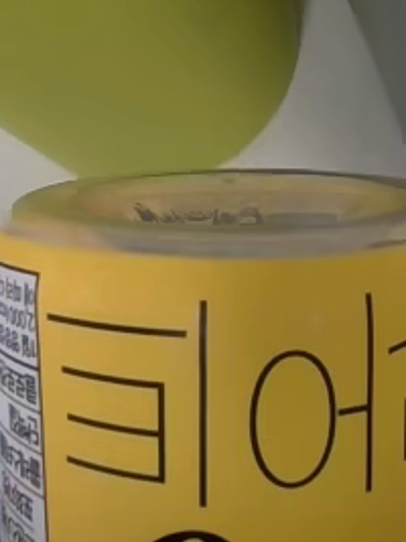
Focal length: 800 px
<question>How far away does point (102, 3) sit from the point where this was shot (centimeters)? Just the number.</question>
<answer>24.1</answer>
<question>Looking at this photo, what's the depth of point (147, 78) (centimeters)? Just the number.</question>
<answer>29.5</answer>
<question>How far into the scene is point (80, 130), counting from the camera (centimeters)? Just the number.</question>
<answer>32.1</answer>
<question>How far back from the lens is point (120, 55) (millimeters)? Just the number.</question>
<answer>274</answer>
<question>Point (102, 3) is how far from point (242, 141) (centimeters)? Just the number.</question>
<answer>15.5</answer>
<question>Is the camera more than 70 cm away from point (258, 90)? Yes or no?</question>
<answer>no</answer>
